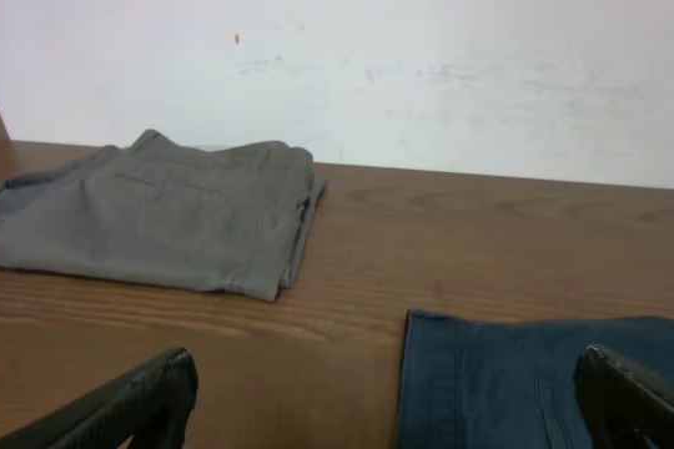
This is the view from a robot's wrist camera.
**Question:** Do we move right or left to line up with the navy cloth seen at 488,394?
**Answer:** Right

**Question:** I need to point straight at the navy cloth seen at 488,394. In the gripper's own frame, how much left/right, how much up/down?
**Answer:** Right: 0.072 m and down: 0.160 m

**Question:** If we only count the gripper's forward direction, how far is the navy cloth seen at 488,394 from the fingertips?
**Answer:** About 0.132 m

